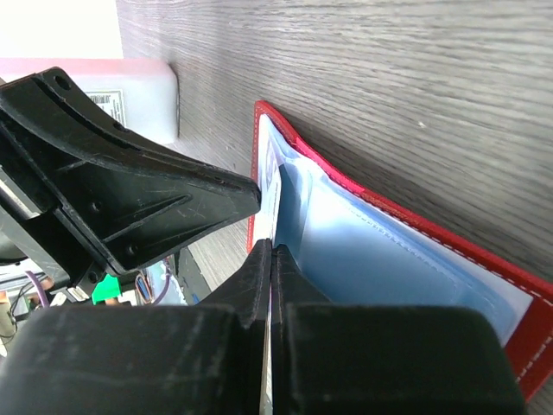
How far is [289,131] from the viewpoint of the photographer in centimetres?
15.2

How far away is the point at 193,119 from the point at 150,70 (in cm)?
6.6

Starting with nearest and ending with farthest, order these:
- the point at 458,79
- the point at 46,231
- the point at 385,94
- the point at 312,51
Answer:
the point at 458,79, the point at 385,94, the point at 312,51, the point at 46,231

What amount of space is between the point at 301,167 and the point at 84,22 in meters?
0.665

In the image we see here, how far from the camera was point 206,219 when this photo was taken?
0.593ft

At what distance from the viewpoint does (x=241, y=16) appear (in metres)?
0.182

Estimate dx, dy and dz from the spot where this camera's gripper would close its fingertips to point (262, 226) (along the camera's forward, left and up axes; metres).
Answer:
(0.030, 0.005, 0.008)

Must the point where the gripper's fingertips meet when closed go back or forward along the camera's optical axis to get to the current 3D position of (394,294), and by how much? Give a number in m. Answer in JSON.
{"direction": "back", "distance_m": 0.044}

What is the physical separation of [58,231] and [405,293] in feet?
0.518

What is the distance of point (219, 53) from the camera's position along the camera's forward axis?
0.714 feet

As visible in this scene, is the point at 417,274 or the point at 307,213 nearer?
the point at 417,274

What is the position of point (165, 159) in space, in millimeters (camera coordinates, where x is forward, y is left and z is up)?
(170, 57, 24)

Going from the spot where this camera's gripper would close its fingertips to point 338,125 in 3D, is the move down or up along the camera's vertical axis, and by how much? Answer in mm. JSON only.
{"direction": "up", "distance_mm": 49}

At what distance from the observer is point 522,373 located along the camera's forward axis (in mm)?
78

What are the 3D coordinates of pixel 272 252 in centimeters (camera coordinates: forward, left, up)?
(12.8, 0.2, -1.7)

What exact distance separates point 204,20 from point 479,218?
0.219m

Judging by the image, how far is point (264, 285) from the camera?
0.094 metres

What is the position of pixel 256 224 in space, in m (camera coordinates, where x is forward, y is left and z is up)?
(0.195, 0.012, -0.010)

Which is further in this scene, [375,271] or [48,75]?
[48,75]

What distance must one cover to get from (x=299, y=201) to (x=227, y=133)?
0.361 feet

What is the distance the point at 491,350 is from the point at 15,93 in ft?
0.568

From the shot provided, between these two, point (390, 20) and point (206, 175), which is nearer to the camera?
point (390, 20)

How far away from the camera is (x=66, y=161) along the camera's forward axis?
0.498ft

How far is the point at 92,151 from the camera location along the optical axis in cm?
14.8

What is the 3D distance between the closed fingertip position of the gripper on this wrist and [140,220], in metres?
0.070

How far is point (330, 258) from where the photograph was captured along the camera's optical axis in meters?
0.128

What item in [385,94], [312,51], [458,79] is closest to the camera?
[458,79]
